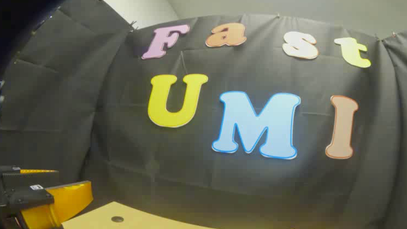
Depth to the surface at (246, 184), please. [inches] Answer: 24.9 inches
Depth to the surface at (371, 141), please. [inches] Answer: 19.6 inches
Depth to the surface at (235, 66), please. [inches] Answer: 33.5 inches
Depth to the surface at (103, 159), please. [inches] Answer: 33.4 inches
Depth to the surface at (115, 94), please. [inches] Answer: 38.2 inches
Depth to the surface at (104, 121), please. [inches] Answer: 36.1 inches
